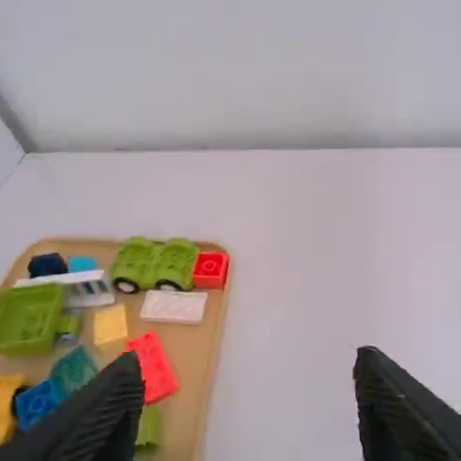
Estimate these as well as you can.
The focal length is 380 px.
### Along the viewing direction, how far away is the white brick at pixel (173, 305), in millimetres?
approximately 387 millimetres

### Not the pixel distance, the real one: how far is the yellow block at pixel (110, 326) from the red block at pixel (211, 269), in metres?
approximately 0.114 metres

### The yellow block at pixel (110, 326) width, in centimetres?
approximately 3.3 centimetres

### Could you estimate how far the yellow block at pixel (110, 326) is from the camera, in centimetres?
approximately 37.3 centimetres

